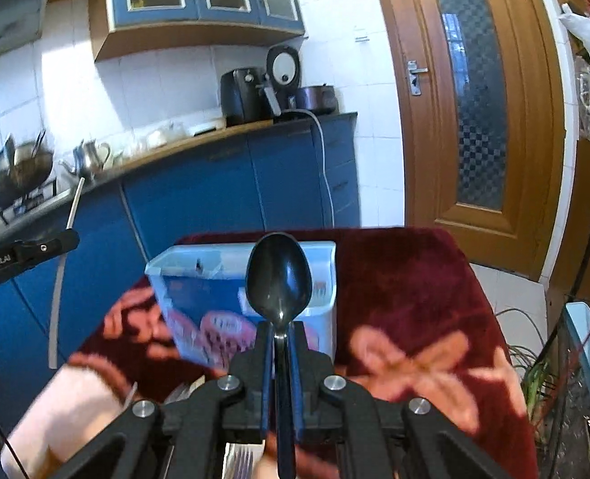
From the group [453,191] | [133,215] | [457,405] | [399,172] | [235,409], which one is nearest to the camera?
[235,409]

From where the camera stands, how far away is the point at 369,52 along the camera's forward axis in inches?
46.35

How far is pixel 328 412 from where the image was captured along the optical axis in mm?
67

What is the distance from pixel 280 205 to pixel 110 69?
101.4 cm

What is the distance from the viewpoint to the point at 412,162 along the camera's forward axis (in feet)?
4.301

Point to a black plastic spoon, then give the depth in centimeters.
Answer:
[280, 278], 12.8 centimeters

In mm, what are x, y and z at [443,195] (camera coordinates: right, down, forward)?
(772, -240, 1276)

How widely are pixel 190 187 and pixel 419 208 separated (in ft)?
3.819

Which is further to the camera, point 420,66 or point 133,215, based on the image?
point 420,66

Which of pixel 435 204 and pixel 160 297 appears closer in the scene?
pixel 160 297

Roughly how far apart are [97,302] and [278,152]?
83.1 cm

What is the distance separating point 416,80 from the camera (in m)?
1.092

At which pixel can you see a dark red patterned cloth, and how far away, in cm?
[413, 289], 34.1 cm

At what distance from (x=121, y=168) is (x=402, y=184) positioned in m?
1.339

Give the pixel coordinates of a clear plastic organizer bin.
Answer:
(325, 271)

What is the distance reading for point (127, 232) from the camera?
65.7cm

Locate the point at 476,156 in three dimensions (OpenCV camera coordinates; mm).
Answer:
(881, -413, 1085)

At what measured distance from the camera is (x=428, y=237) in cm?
45.4

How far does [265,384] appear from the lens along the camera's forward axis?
3.05 inches

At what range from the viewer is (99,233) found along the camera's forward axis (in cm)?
59.1
